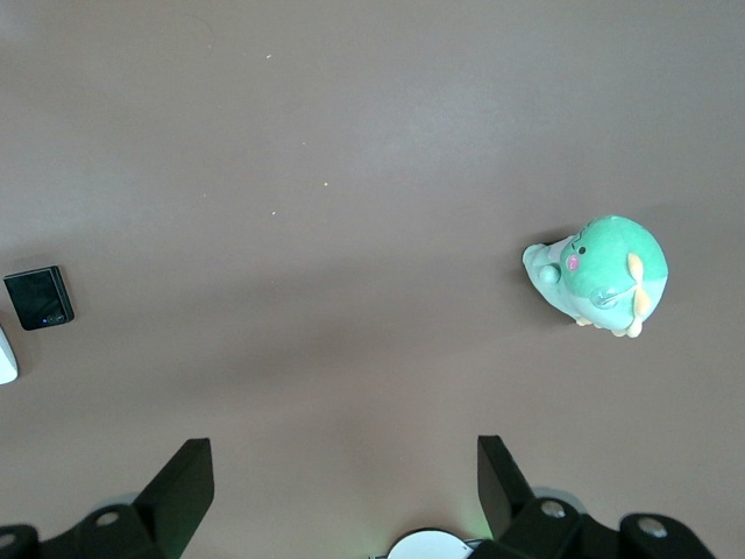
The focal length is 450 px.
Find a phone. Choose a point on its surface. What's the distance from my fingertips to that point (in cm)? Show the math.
Where the fingertips would meet: pixel (345, 445), depth ~ 16.4 cm
Phone: pixel (38, 298), depth ~ 64.1 cm
Ahead = object depth - fingertip depth = 64.1 - 16.4 = 47.7 cm
Right of the fingertips ~ -47.2 cm
Down from the fingertips ~ -3.5 cm
Straight-line distance = sqrt(ahead**2 + right**2 + down**2) = sqrt(47.7**2 + (-47.2)**2 + (-3.5)**2) = 67.2 cm
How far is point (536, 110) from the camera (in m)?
0.589
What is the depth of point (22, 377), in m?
0.680
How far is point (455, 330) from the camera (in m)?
0.652
